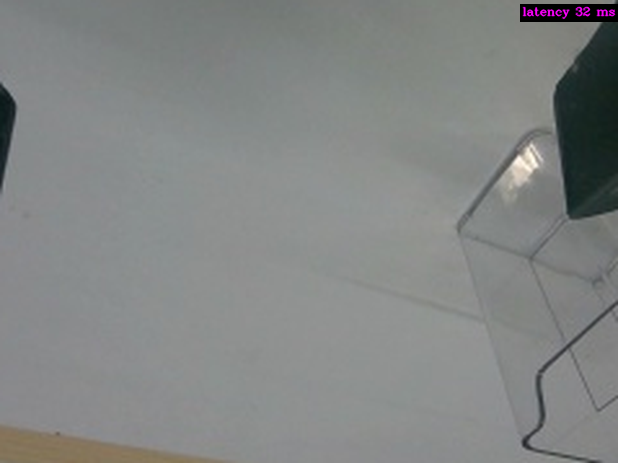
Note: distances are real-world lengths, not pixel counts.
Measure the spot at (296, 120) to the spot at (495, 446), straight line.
0.283 metres
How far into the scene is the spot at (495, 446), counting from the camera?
0.376 metres
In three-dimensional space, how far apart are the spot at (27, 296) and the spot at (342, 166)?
0.162 metres
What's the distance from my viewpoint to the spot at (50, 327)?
0.284 metres
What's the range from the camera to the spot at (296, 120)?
0.211 metres
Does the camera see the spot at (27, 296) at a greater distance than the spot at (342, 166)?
Yes
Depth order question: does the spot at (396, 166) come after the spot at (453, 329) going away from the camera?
No
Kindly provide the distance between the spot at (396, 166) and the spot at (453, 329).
0.111 metres
